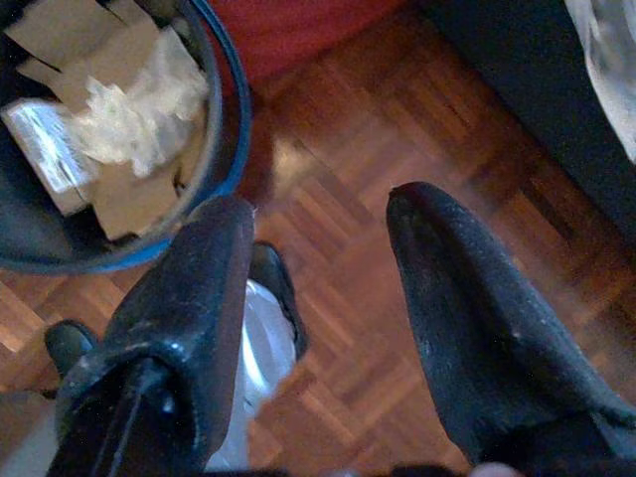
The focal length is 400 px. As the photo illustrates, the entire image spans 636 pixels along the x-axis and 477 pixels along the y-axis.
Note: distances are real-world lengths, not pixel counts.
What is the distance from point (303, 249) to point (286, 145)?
16.1cm

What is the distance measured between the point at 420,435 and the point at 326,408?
0.164 m

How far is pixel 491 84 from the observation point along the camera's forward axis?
565 mm

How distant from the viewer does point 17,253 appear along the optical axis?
385 mm

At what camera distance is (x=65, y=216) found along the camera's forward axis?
0.470 meters

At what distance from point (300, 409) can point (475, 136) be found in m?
0.512

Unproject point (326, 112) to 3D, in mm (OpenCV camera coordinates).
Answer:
(14, -180, 591)

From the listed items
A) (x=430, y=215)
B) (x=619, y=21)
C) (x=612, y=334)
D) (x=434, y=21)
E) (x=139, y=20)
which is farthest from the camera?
(x=612, y=334)

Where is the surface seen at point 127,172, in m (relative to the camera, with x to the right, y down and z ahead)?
(-0.224, -0.073, 0.470)

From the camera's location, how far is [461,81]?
1.931 ft

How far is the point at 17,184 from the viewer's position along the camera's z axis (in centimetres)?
44.7

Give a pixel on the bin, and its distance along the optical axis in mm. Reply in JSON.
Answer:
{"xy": [100, 130], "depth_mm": 480}

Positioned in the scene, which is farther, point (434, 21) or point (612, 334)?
point (612, 334)

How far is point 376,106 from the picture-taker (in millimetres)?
591

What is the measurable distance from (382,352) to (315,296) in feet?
0.462

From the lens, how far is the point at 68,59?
0.447 metres

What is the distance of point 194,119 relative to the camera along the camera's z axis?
437mm
